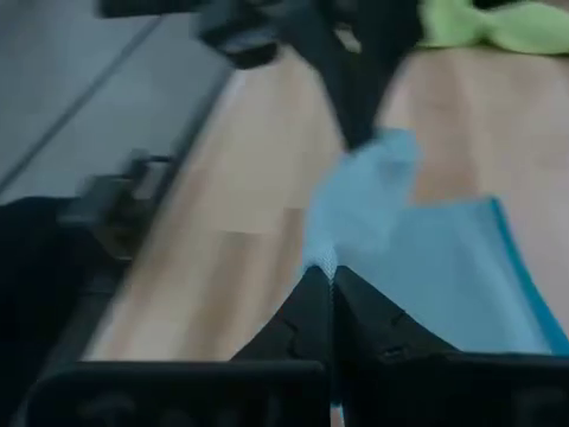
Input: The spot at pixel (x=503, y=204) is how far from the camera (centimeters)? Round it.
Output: 26 cm
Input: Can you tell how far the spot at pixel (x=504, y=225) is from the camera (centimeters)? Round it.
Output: 25 cm
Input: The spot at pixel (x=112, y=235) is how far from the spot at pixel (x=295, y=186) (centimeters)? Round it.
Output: 14 cm
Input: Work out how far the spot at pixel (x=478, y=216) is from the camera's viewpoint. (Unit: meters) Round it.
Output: 0.26 m
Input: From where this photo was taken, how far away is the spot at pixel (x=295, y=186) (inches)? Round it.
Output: 12 in
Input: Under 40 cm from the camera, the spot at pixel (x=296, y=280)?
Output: yes
